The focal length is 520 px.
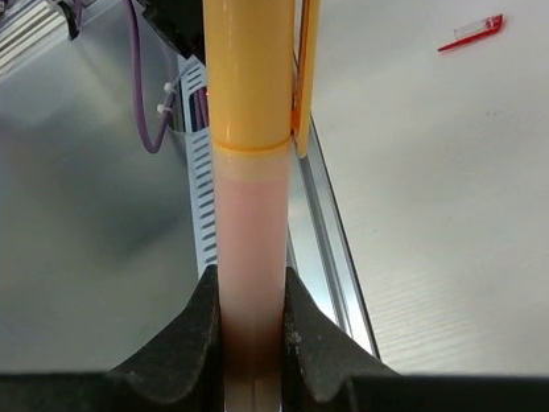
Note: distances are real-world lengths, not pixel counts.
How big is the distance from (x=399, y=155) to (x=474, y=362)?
0.512 ft

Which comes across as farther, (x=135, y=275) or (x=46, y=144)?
(x=46, y=144)

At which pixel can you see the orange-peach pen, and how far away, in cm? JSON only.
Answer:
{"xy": [248, 219], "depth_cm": 9.1}

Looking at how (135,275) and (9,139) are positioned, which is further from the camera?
(9,139)

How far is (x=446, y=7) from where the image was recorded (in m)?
0.423

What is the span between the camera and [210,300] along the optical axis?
0.379 feet

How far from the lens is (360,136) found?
0.412 metres

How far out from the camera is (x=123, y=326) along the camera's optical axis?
455 mm

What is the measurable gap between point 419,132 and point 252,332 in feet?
1.028

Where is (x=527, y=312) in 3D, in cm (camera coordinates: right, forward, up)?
(14.7, 30.3, -6.2)

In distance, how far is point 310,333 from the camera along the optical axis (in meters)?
0.096

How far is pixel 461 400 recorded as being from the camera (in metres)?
0.034

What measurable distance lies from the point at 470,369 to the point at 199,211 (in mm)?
260

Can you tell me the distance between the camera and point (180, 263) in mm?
453

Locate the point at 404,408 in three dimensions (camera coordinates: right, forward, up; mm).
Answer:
(9, 34, -13)

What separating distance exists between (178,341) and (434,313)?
268 millimetres

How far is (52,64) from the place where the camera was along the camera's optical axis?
0.721 metres

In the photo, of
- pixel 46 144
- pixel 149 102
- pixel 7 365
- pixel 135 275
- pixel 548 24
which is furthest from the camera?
pixel 46 144
